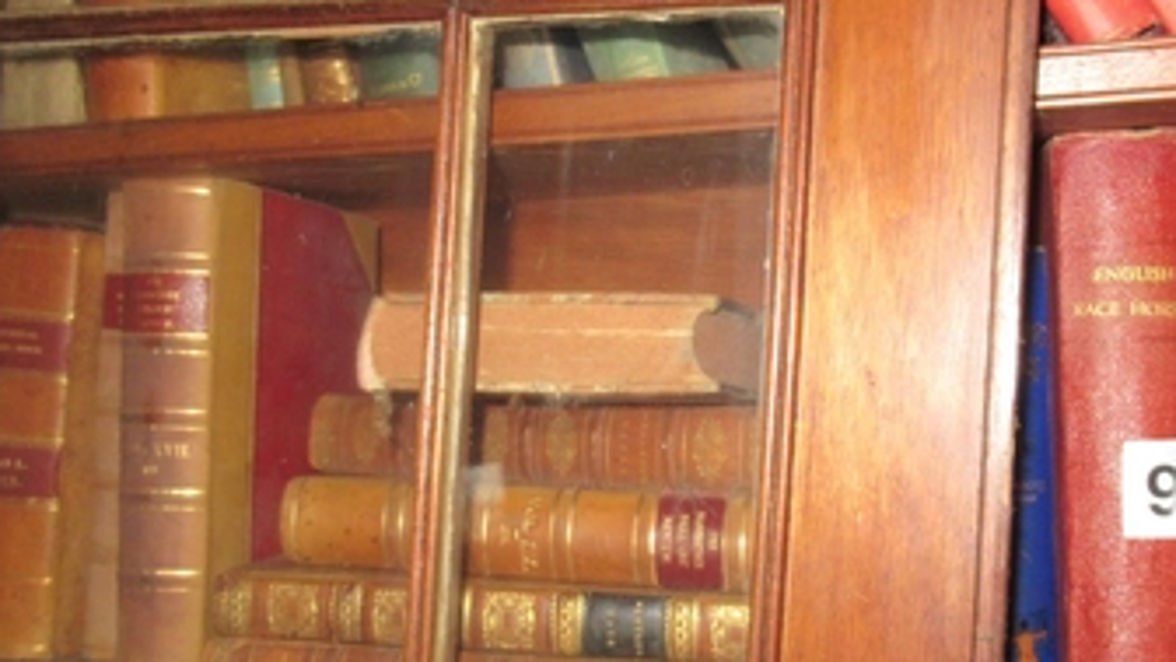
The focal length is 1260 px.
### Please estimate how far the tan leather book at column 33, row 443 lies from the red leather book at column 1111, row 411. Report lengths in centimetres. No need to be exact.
about 48 cm

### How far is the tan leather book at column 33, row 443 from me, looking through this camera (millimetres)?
about 587 mm

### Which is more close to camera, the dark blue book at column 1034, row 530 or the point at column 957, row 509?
the point at column 957, row 509

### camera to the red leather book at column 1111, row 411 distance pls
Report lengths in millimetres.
about 504 mm

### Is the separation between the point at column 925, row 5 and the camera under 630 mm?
yes

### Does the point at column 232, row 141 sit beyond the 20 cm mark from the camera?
yes

